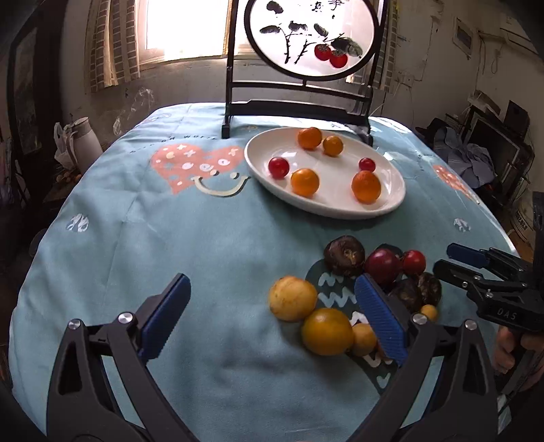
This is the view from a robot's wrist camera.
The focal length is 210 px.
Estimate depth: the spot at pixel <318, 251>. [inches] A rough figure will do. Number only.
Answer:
8
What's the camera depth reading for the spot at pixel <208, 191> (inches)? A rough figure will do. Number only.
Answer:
10
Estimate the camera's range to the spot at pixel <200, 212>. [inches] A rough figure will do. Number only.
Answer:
9
